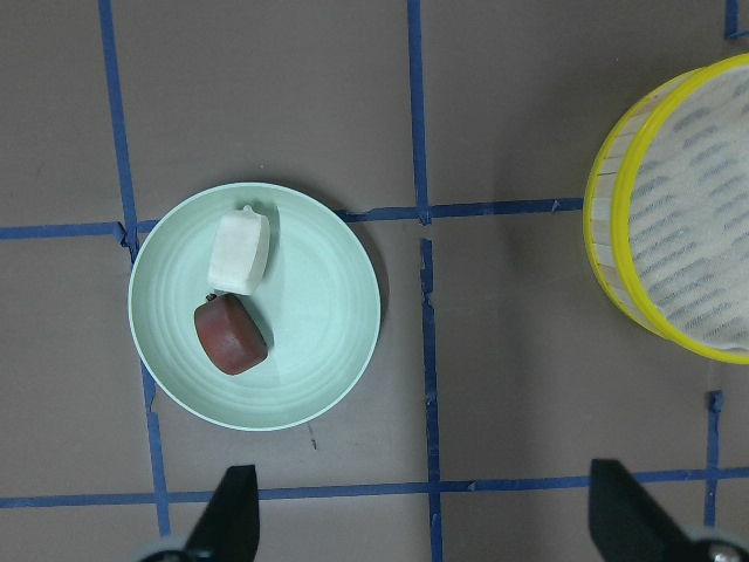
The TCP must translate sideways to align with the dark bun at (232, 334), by 13 cm left.
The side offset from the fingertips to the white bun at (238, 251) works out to 12 cm left.
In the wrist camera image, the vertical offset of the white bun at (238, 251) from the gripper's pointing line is 5 cm up.
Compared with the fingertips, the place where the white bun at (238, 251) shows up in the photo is higher.
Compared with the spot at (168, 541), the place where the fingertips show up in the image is higher.
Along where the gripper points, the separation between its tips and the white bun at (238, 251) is 26 cm.
